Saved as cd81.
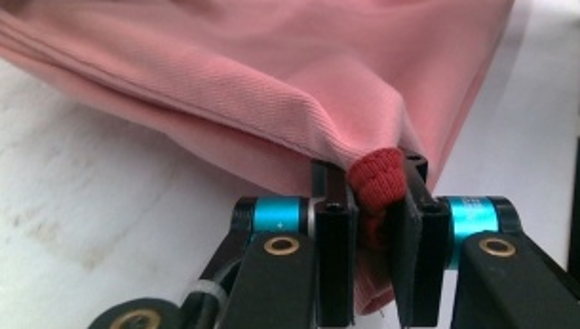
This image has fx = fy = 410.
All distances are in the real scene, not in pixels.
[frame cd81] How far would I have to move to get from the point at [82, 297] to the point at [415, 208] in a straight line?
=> It's about 9.8 cm.
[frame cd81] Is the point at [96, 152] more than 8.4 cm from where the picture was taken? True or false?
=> True
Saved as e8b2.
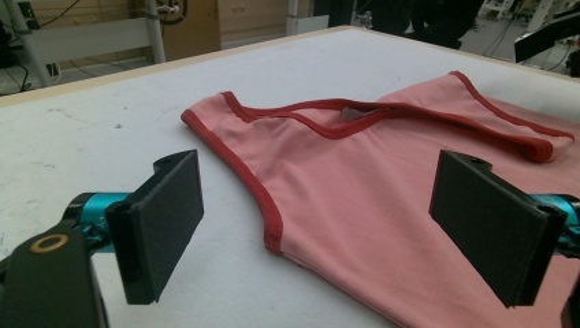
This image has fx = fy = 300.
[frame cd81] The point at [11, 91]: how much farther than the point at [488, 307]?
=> by 10.4 cm
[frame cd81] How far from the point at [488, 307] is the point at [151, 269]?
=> 10.0 cm
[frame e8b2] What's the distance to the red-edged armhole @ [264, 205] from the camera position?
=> The red-edged armhole @ [264, 205] sits about 16.8 cm away.
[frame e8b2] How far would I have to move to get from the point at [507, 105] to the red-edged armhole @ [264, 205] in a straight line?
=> roughly 31.2 cm
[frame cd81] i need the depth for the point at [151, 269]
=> Estimated at 12.8 cm.
